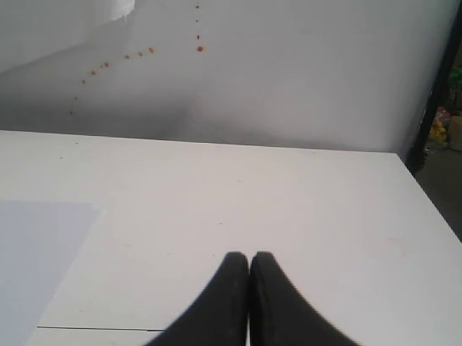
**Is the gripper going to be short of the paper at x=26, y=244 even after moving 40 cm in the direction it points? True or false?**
false

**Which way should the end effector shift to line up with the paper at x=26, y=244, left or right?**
With respect to the fingers, the paper at x=26, y=244 is located on the left.

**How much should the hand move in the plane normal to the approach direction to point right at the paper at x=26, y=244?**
In the gripper frame, pointing the fingers straight at the paper at x=26, y=244 calls for a shift of 23.1 cm to the left and 14.4 cm down.

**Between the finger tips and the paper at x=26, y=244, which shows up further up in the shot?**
In the shot, the paper at x=26, y=244 appears further up.

